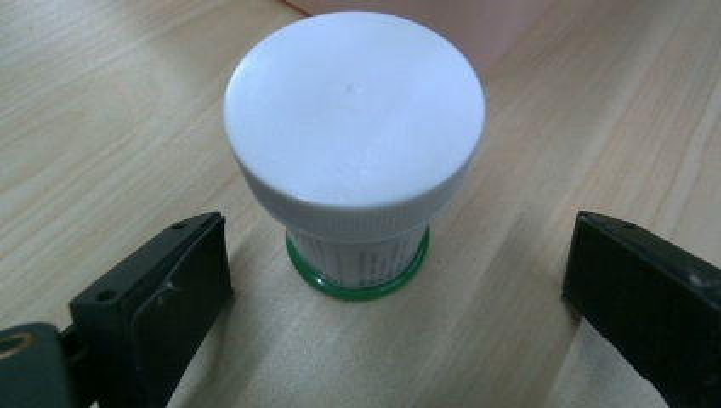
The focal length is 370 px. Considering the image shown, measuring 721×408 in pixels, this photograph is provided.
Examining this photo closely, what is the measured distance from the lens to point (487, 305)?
9.7 cm

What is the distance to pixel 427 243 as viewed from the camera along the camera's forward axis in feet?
0.336

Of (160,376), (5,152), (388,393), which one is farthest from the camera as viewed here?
(5,152)

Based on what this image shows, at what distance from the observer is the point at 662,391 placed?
65mm

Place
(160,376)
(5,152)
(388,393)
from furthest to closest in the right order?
(5,152)
(388,393)
(160,376)

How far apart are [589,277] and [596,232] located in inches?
0.43

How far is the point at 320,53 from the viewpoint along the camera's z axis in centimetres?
6.1

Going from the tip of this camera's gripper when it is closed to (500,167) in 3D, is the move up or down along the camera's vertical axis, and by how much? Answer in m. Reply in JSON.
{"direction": "up", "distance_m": 0.019}

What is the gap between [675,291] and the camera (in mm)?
61

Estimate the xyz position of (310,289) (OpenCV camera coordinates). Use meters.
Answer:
(-0.013, 0.023, 0.098)

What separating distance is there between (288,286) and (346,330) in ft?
0.063

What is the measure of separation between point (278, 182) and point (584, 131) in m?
0.116

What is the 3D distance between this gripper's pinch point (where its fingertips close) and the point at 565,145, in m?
0.064

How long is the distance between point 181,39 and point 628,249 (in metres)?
0.157

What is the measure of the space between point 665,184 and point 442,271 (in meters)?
0.078

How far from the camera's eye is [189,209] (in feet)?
0.355

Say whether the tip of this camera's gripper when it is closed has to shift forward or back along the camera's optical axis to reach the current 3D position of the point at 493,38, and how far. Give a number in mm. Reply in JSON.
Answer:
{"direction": "forward", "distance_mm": 30}

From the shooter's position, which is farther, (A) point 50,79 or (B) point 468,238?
(A) point 50,79

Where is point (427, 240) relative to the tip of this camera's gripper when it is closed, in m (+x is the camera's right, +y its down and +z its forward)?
(0.009, 0.003, -0.011)

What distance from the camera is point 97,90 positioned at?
129mm

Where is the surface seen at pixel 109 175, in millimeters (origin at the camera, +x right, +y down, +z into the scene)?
(-78, -9, 113)

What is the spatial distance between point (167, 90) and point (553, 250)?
0.447 ft

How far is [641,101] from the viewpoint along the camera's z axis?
0.130 meters

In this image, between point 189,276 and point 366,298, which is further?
point 366,298

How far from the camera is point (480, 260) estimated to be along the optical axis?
102mm

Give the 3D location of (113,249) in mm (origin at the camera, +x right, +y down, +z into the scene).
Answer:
(-69, 12, 102)

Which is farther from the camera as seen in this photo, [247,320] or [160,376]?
[247,320]
